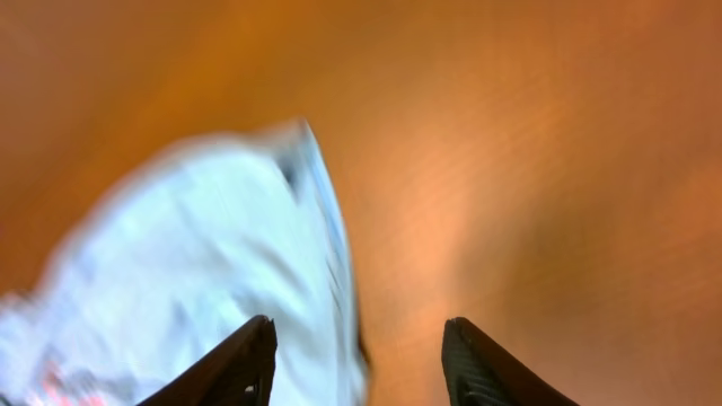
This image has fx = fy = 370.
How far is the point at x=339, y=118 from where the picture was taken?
36.1 cm.
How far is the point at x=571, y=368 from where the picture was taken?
27.9 cm.
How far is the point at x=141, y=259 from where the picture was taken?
41.7 cm.
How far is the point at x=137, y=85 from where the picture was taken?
41.4 cm.
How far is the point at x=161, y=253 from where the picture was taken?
40.7 cm.
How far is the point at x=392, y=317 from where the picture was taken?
32.8 cm.
